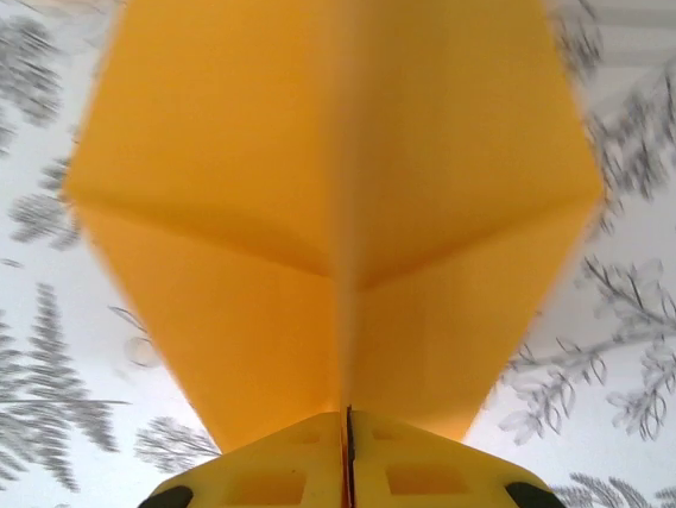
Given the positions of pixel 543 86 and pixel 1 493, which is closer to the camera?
pixel 543 86

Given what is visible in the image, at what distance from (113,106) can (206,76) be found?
0.077 ft

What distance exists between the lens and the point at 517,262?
0.10 metres

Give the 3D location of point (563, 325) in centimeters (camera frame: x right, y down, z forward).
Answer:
(5.3, 1.7, 10.8)

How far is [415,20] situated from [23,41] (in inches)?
3.52

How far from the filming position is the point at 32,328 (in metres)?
0.12

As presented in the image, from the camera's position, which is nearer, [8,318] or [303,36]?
[303,36]

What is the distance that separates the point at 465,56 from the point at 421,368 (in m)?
0.07

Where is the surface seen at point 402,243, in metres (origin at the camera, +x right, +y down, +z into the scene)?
(0.015, -0.002, 0.106)

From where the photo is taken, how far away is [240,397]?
0.388 feet

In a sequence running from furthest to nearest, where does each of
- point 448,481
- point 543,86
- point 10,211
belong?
point 10,211
point 543,86
point 448,481

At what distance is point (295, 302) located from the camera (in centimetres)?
11.3

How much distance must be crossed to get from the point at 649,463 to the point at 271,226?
11.0 cm

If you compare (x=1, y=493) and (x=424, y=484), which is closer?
(x=424, y=484)

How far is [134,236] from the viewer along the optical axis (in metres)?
0.11

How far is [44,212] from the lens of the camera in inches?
4.53

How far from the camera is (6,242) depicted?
0.387ft

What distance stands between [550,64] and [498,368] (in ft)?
0.23

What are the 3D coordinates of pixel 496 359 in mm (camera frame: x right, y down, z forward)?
(38, 25, 111)

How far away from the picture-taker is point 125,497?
13.2 centimetres

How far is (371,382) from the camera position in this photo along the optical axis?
0.11m

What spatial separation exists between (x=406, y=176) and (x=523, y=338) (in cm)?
4.8

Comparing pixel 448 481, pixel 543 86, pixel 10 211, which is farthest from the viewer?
pixel 10 211
